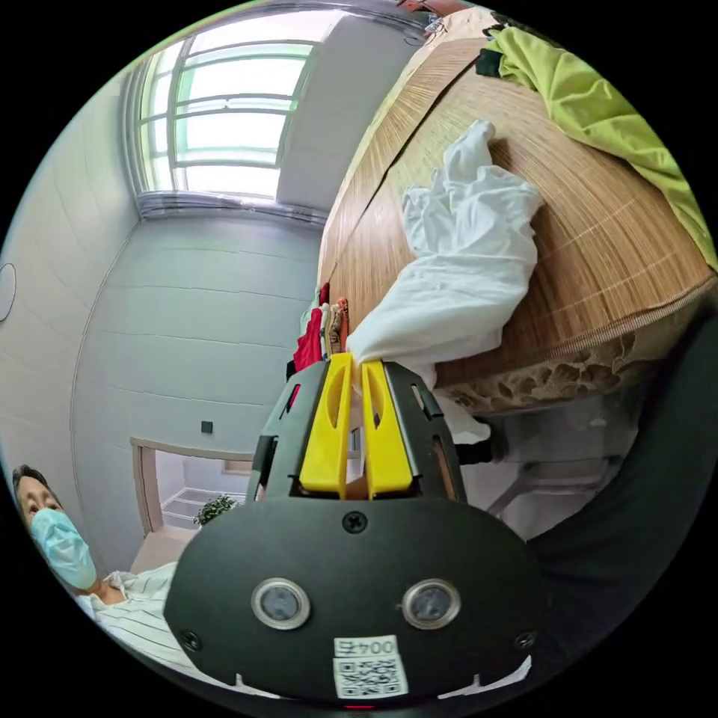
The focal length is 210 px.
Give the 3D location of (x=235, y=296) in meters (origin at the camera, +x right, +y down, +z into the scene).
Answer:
(-1.286, -0.697, 1.838)

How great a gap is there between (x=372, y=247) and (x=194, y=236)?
8.518ft

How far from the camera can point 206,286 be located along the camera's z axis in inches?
67.81

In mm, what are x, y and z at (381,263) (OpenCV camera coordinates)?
(59, -279, 534)

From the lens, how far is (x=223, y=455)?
145.6cm

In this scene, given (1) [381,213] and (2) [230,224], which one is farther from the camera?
(2) [230,224]

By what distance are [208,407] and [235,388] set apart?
1.033 ft

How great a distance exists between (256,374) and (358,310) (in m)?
1.49

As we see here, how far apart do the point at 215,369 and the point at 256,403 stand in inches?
19.98

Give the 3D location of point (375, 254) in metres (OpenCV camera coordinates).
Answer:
(0.044, -0.333, 0.579)

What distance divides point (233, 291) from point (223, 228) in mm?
989

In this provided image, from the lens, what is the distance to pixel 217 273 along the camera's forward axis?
5.882 ft

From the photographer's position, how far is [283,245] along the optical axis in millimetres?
2175

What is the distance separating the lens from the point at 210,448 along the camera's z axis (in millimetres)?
1443

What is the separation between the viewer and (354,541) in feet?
0.13

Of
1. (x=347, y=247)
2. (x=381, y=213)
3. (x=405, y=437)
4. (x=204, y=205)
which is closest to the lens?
(x=405, y=437)

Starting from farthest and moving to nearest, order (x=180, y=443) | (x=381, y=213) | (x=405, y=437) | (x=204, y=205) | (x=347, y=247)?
(x=204, y=205)
(x=180, y=443)
(x=347, y=247)
(x=381, y=213)
(x=405, y=437)

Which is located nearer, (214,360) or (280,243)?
(214,360)

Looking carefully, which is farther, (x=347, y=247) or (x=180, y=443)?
(x=180, y=443)

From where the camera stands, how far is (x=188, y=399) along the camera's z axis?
4.761 feet

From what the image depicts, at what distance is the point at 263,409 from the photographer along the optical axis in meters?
1.73

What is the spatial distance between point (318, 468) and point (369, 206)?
86.6 centimetres

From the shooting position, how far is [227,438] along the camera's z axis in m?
1.53
